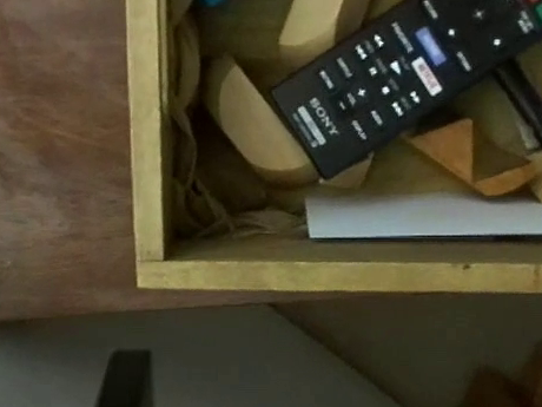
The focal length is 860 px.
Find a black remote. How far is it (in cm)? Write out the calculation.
Pixel: (484, 12)
Edge pixels: (397, 5), (457, 94)
Span in the image = √((457 - 397)² + (94 - 5)²) = 107 px
Physical span ≈ 4.5 cm
Depth = focal length × physical span / span in the image = 860 × 4.5 / 107 = 36.2 cm
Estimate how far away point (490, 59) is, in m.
0.366
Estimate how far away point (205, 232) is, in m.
0.364
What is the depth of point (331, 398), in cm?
78.9
